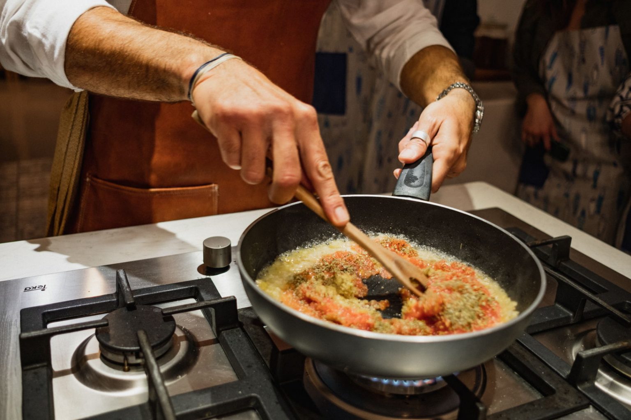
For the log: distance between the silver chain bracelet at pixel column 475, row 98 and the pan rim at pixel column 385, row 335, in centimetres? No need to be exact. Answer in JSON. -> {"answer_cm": 51}
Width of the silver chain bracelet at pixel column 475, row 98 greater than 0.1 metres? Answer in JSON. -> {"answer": false}
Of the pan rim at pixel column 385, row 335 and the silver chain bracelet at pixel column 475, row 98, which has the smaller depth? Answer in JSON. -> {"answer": "pan rim"}
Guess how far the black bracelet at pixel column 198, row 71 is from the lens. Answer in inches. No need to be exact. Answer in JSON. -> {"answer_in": 29}
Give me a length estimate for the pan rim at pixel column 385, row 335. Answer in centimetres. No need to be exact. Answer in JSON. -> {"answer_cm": 23}
